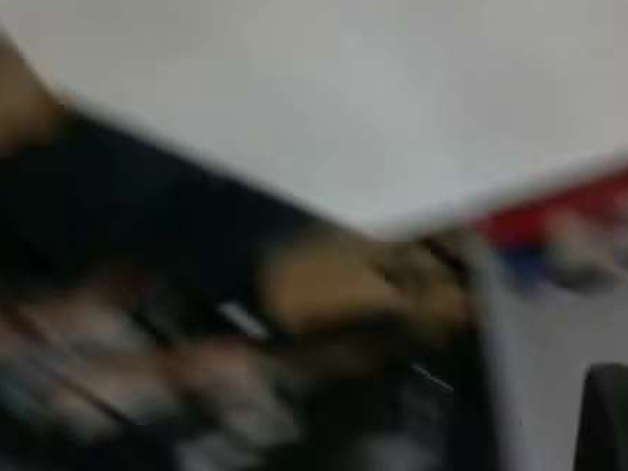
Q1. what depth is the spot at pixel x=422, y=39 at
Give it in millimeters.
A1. 473 millimeters

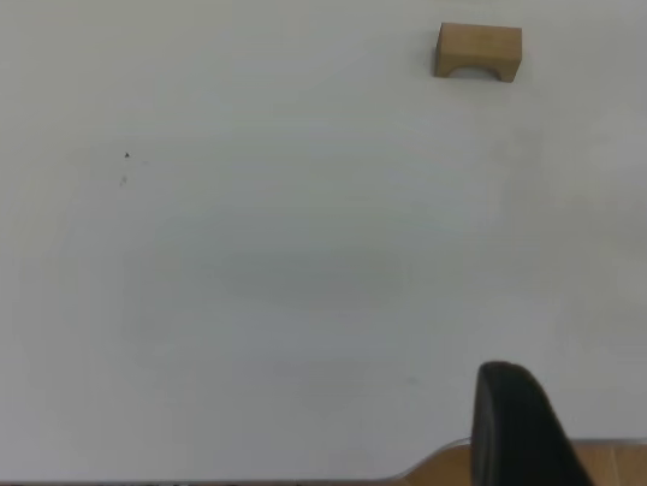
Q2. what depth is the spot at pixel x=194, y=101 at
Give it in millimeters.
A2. 574 millimeters

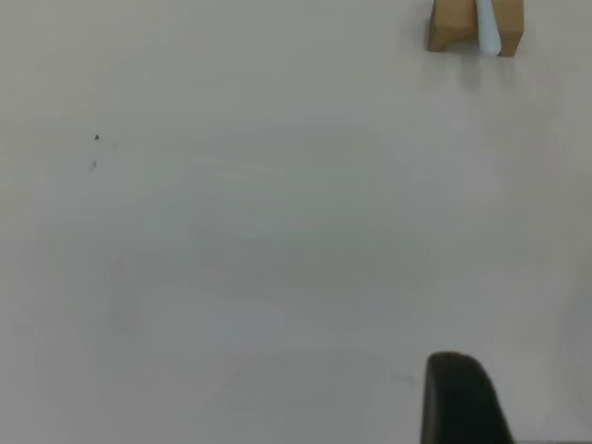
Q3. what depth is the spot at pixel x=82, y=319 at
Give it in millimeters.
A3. 502 millimeters

